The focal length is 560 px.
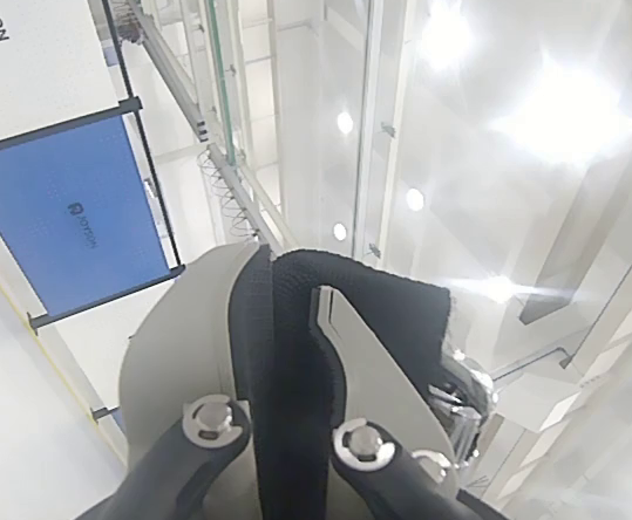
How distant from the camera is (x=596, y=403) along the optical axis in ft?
19.289

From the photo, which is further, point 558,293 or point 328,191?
point 328,191

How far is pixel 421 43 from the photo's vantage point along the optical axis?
560.0 cm

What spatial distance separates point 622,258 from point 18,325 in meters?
4.852

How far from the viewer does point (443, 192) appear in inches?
239.92

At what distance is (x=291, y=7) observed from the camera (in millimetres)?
7264

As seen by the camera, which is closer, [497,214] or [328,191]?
[497,214]

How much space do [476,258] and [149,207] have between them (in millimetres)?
3750

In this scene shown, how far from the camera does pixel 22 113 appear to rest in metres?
2.964

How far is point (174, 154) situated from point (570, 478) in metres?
6.846

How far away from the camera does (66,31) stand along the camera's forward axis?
2792 millimetres

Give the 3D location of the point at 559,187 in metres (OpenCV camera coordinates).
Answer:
(2.103, -0.619, 4.935)

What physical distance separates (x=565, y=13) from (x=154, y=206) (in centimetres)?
335.4

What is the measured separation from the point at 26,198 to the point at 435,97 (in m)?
3.978

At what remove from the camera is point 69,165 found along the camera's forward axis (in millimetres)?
3233

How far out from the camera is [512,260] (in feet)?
18.729

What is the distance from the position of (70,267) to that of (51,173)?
2.371ft

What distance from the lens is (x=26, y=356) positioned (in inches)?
142.18

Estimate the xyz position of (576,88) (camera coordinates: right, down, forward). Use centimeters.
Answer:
(202.6, -133.5, 448.9)

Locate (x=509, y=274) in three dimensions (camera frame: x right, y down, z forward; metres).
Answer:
(1.989, 0.152, 5.832)
